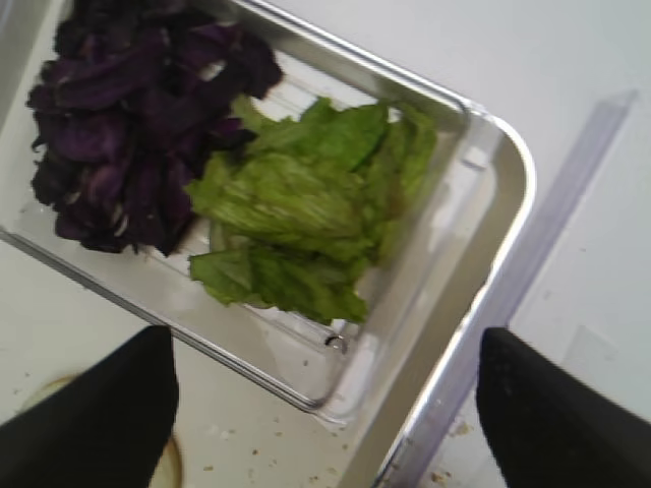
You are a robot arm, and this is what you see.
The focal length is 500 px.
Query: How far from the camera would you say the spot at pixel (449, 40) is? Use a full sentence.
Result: Looking through the camera, the spot at pixel (449, 40) is about 8.9 inches away.
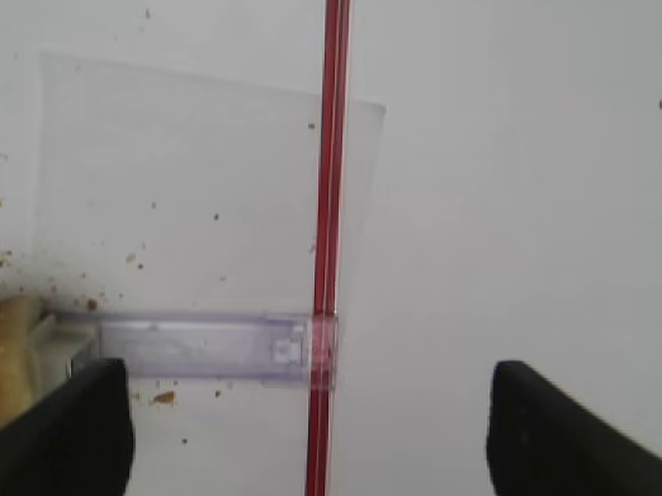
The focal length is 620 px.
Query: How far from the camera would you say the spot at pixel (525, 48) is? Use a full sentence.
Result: Looking through the camera, the spot at pixel (525, 48) is about 11.2 inches away.
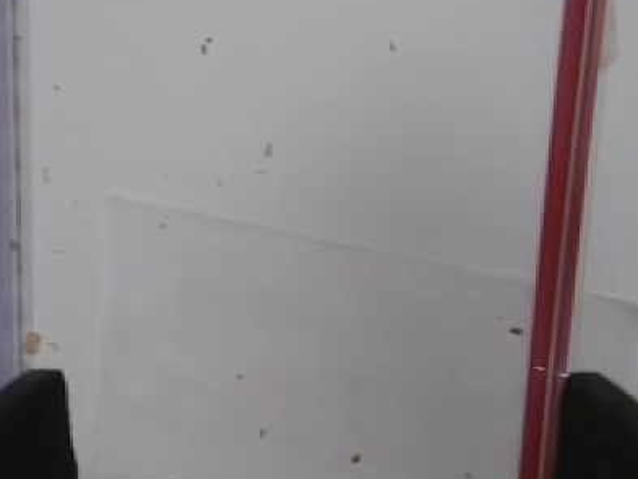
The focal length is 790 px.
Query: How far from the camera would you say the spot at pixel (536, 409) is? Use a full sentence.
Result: Looking through the camera, the spot at pixel (536, 409) is about 9.1 inches away.
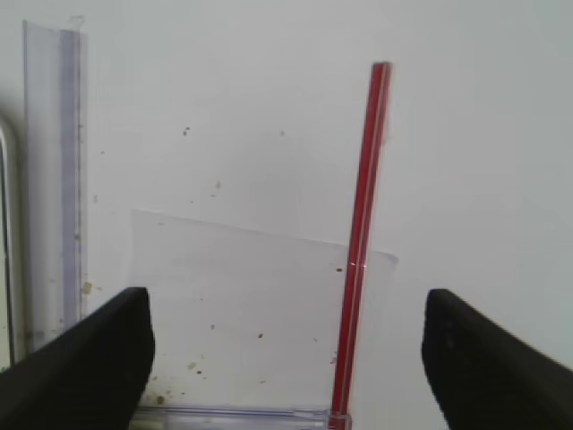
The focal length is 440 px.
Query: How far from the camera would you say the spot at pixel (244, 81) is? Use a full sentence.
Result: Looking through the camera, the spot at pixel (244, 81) is about 9.2 inches away.
